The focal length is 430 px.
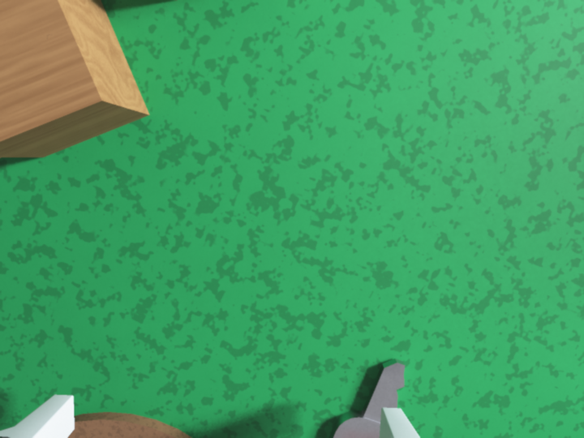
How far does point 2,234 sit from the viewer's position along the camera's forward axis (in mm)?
127

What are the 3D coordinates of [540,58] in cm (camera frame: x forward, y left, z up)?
(12.3, -7.1, 4.6)

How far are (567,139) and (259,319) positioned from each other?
0.105 metres

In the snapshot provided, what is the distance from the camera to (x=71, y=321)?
0.132m

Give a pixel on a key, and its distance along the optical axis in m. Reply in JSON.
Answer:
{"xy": [372, 406], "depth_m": 0.134}

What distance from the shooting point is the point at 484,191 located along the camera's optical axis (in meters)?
0.129

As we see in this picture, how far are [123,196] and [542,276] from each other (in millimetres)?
128

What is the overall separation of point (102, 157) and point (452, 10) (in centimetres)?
10.7

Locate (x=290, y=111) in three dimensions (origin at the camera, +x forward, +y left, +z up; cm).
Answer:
(12.4, 0.0, 3.1)

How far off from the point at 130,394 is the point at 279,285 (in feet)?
0.191

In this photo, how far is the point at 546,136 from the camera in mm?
127

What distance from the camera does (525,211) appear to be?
0.130m

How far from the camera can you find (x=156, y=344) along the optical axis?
13.3 centimetres

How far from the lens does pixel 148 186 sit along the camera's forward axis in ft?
0.414

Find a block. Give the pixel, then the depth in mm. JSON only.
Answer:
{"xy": [61, 76], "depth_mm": 90}

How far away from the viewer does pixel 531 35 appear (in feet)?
0.401
